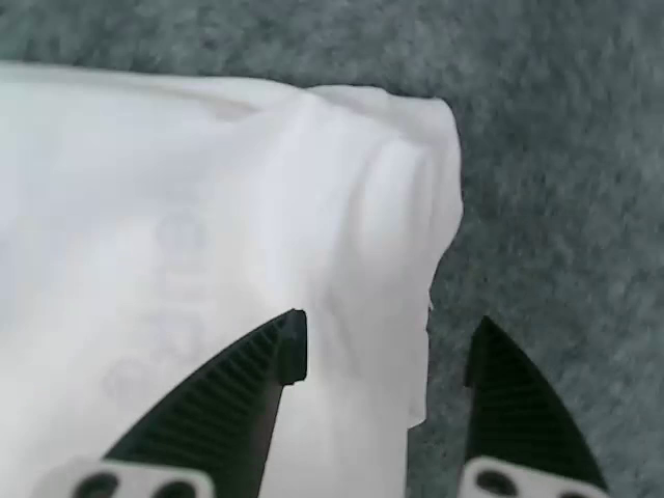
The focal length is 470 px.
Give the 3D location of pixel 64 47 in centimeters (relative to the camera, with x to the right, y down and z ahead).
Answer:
(-7.6, -5.6, 12.9)

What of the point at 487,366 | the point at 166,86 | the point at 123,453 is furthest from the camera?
the point at 166,86

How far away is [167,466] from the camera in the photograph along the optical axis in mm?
78

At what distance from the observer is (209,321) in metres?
0.142

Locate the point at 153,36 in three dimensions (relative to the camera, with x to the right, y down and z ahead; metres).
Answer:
(-0.053, -0.060, 0.132)

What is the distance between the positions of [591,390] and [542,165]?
8.8cm

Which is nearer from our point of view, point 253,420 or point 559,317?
point 253,420

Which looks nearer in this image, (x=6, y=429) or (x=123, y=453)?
(x=123, y=453)

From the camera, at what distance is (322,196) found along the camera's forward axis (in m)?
0.139

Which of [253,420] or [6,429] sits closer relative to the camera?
[253,420]

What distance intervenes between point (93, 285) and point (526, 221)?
139 millimetres

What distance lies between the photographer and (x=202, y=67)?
5.35 inches

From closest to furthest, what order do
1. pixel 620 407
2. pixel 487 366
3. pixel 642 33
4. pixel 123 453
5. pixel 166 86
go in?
pixel 123 453
pixel 487 366
pixel 166 86
pixel 642 33
pixel 620 407

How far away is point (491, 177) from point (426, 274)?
1.53 inches

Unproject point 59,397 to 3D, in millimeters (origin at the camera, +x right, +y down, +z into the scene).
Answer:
(-84, 44, 139)

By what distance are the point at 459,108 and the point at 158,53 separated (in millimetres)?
92

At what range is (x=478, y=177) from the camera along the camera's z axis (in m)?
0.156

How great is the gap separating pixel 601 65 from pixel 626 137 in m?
0.026

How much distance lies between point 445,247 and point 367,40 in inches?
2.74

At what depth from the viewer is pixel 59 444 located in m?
0.141

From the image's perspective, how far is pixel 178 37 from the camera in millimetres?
133

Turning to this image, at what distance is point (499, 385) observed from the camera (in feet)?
0.327

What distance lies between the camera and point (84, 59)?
13.0 cm
